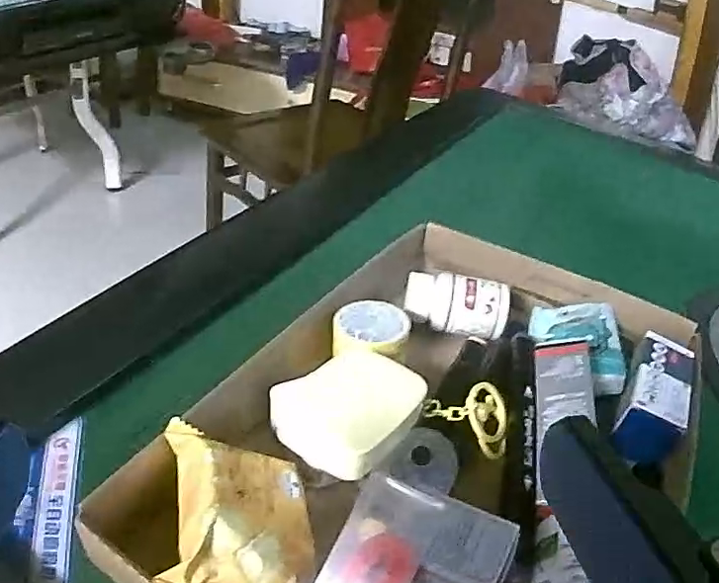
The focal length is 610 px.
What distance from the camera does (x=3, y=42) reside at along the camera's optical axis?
1156 mm

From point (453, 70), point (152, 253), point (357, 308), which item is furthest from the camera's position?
point (152, 253)

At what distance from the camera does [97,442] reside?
249 mm

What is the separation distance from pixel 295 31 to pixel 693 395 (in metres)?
2.562

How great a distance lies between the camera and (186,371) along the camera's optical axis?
297mm

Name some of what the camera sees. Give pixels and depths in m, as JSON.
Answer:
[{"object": "tape roll", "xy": [372, 333], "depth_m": 0.286}, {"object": "white pill bottle", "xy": [459, 303], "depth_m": 0.326}, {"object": "gold keychain", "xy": [479, 417], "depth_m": 0.265}, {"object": "cardboard box", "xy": [246, 392], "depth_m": 0.258}, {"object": "pale yellow soap case", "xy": [350, 412], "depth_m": 0.243}, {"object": "yellow foil packet", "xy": [241, 531], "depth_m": 0.182}]

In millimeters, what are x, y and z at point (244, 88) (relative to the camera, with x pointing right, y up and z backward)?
(-436, 790, -2235)

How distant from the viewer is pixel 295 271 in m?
0.385

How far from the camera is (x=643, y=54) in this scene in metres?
1.614

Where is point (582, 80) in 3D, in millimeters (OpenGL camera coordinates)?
(751, 675, -1822)

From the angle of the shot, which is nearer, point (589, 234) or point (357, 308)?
point (357, 308)

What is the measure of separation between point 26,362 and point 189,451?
129mm

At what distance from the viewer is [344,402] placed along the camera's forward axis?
0.815 ft

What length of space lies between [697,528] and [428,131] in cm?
47.9

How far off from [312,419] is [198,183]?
6.209ft

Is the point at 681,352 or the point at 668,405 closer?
the point at 668,405

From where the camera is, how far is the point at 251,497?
197 mm

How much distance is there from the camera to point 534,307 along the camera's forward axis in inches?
13.95
